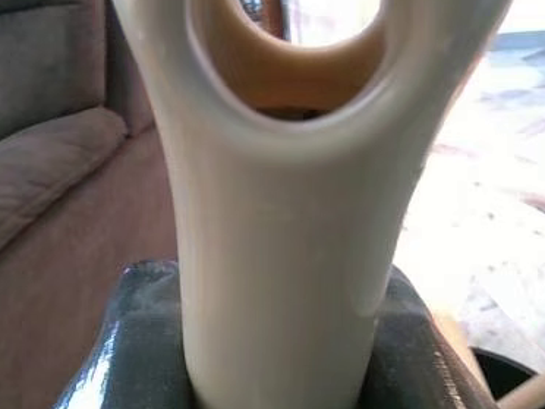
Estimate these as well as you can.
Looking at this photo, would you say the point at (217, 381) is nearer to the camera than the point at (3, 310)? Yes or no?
Yes
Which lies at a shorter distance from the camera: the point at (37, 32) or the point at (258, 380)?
point at (258, 380)
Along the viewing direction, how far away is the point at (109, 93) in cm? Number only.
105.8
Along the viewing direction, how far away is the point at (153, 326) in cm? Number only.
6.4
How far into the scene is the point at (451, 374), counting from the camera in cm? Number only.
6.9
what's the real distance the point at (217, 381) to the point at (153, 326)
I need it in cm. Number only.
1.0
